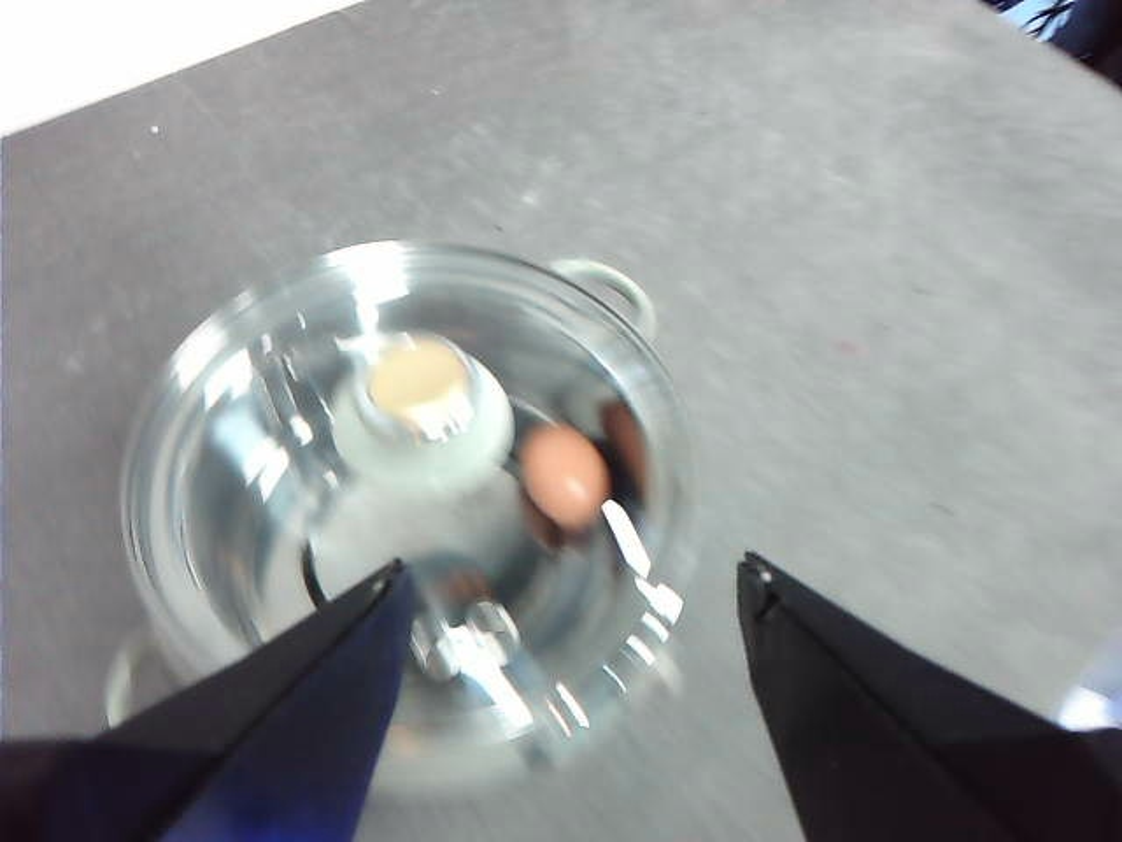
Does the egg at (563, 463) fit in 2 centimeters of space side to side?
A. No
B. Yes
A
Guess how far the egg at (563, 463) is from the lens.
A. 72 centimeters
B. 24 centimeters
C. 42 centimeters
C
